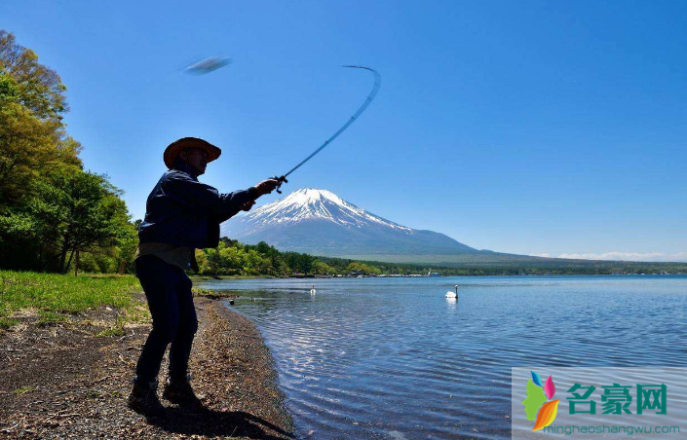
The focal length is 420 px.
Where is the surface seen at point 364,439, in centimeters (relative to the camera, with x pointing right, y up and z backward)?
(24, -248, -477)

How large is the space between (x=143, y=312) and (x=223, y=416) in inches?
406

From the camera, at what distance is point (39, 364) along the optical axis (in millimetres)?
6102

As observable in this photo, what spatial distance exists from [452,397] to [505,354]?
5162 millimetres

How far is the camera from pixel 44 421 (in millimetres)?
3768

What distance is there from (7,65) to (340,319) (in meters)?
32.9

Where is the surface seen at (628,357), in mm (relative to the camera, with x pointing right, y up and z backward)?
(7643, -3704, -11383)

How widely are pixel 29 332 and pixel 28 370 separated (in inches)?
111

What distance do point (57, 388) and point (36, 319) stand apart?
5243mm

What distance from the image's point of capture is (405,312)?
969 inches

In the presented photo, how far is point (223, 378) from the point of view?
6547 mm

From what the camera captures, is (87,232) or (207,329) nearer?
(207,329)

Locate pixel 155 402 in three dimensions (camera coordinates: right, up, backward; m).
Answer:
(-1.89, -1.84, -4.26)

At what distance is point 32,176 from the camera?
30.2m

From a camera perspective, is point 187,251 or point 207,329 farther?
point 207,329

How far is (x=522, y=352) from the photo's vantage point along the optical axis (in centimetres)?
1161

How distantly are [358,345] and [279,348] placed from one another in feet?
7.36

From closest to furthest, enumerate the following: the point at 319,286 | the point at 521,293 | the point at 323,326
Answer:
the point at 323,326 < the point at 521,293 < the point at 319,286

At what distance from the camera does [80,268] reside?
1948 inches

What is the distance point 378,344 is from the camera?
1238 centimetres

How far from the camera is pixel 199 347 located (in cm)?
923

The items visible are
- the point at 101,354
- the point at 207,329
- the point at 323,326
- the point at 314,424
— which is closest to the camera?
the point at 314,424

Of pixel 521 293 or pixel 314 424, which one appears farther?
pixel 521 293
